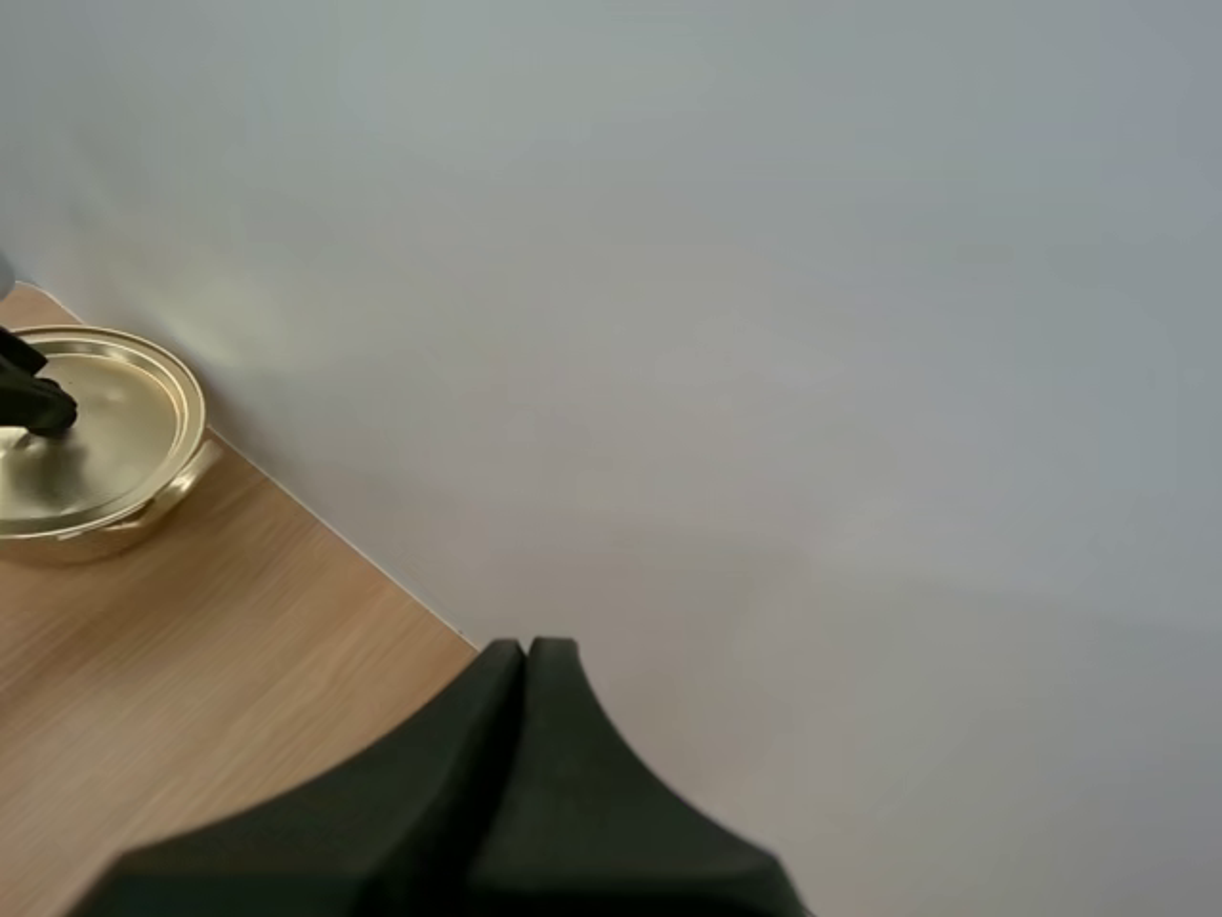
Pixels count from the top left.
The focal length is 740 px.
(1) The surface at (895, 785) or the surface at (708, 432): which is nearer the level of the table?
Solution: the surface at (895, 785)
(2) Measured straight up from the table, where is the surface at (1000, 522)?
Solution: 35.0 cm
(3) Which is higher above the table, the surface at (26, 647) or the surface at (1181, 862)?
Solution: the surface at (1181, 862)
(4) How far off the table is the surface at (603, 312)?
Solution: 32.8 cm
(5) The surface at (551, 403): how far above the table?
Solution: 26.9 cm
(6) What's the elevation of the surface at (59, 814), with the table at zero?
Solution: 0.0 cm
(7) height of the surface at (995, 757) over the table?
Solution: 25.4 cm
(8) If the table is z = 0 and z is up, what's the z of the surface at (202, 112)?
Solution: 29.1 cm
